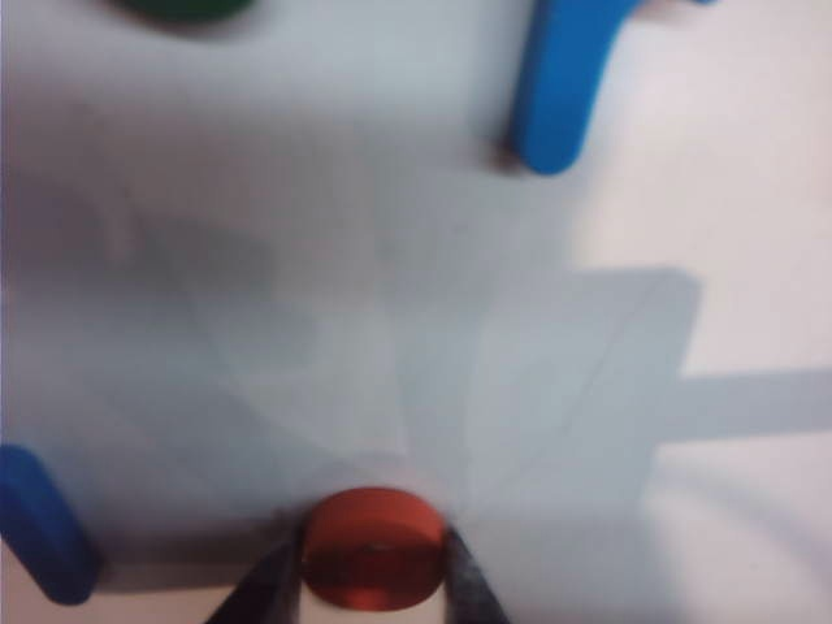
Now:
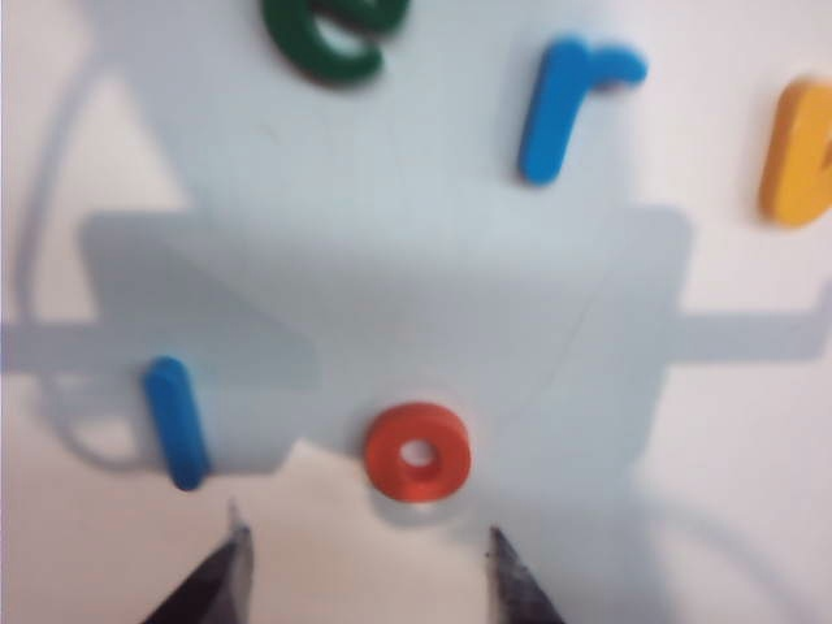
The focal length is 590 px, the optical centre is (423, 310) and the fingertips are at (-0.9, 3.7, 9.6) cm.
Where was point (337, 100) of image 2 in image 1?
[198, 48]
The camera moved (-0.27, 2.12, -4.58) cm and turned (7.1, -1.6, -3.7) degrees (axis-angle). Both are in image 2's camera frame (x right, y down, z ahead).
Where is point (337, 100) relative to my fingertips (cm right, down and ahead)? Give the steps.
Same point in image 1: (198, 48)
Lens distortion: small
With the camera's turn undone = (198, 48) rotated by (-7.1, 1.6, 3.7) degrees = (241, 121)
Disparity in x = 241 − 337 = -96 px
Pixels from centre = 241 − 423 = -182 px
Depth = (focal length × move right − pixels from centre × move ahead) / disparity = (590 × (-0.27) − (-182) × (-4.58)) / (-96) = (-159.3 − 833.56) / (-96) = -992.86 / (-96) = 10.3 cm
Right of the camera = (x − centre x) × depth / focal length = (337 − 423) × 10.3 / 590 = -1.5 cm
Down from the camera = (y − centre y) × depth / focal length = (100 − 310) × 10.3 / 590 = -3.7 cm
From the fingertips = (right, down, depth) − fingertips = (-1.5, -3.7, 10.3) − (-0.9, 3.7, 9.6) = (-0.6, -7.4, 0.7) cm
Is that point where the fingertips would close? no
